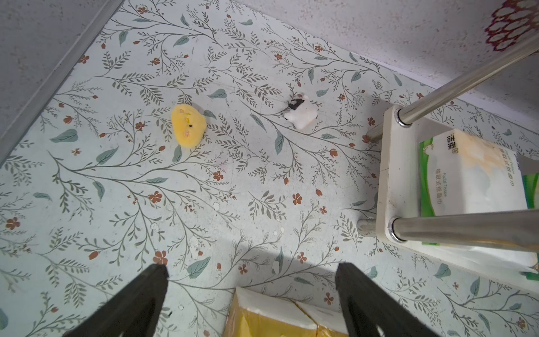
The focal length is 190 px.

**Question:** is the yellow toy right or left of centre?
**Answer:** left

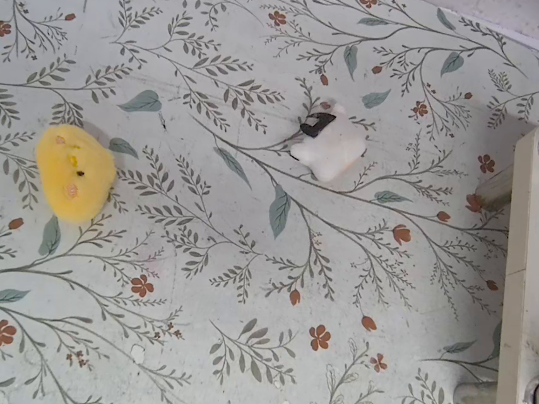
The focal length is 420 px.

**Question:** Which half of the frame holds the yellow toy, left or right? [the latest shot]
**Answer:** left

